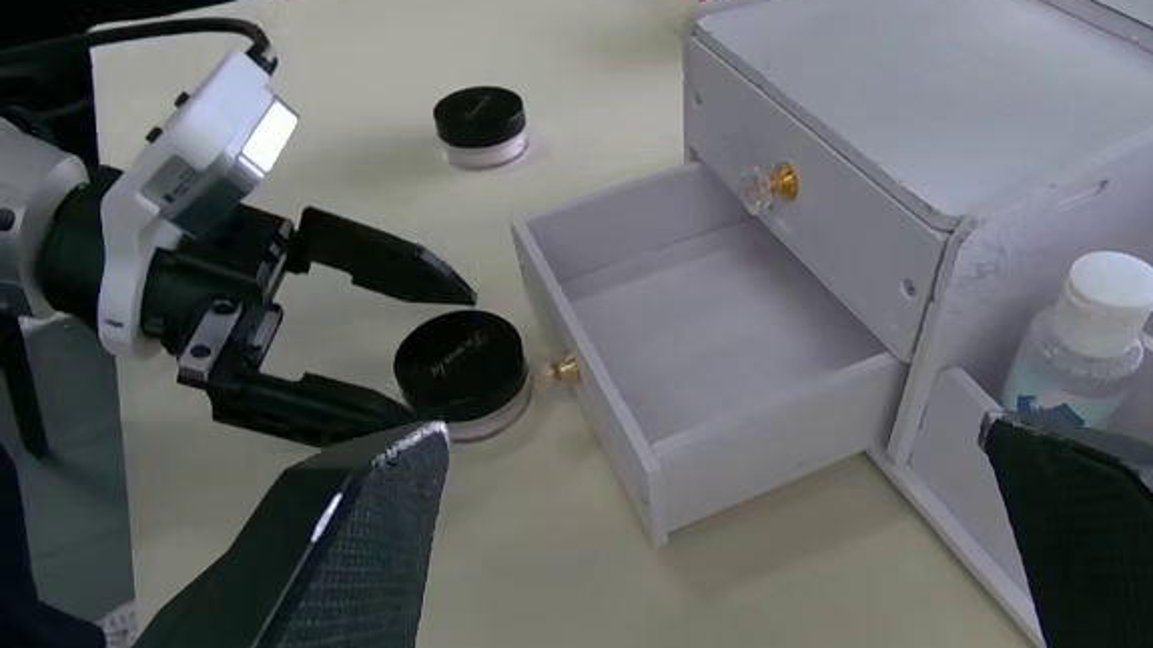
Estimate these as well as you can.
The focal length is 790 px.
1. What would you say the width of the compact near (462, 368) is? Reply in plain English.
Somewhere near 5.1cm.
2. Say the depth of the bottle near (1079, 354). Reply in plain English.
Around 21.5cm.
